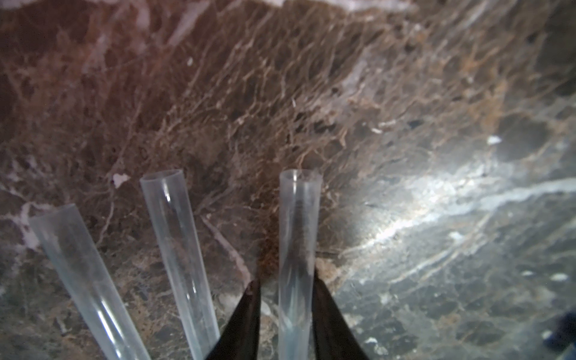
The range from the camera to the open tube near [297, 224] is 9 centimetres.
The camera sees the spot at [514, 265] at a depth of 8 centimetres.
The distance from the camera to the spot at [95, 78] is 8 centimetres.
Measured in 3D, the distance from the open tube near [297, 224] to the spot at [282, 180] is 2 centimetres.
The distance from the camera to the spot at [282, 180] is 8 centimetres.
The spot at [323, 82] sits 7 centimetres from the camera.
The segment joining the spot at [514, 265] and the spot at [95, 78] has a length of 19 centimetres.
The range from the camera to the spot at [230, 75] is 8 centimetres.
